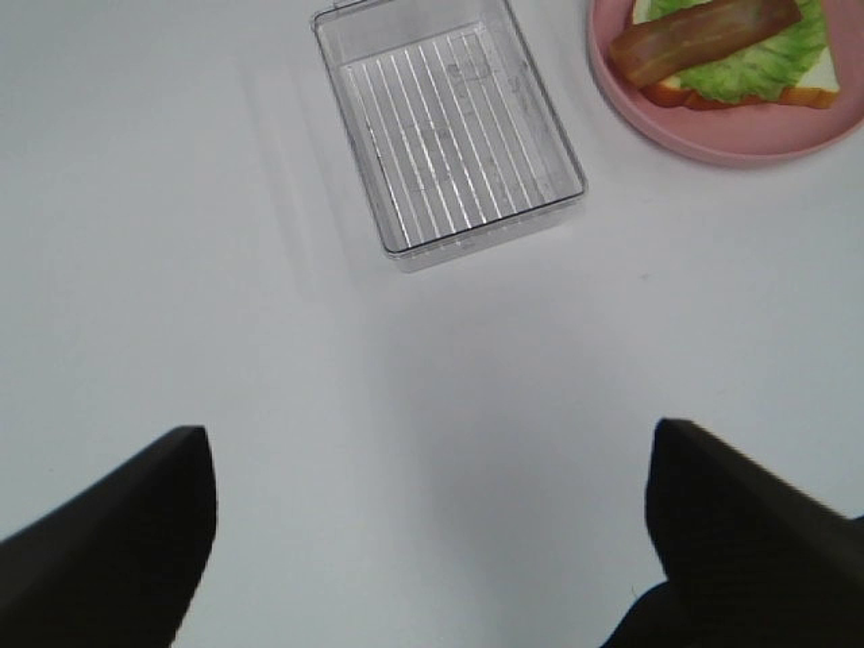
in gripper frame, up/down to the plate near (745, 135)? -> 11 millimeters up
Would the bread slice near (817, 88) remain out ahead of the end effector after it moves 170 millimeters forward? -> yes
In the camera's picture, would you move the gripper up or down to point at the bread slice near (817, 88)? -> up
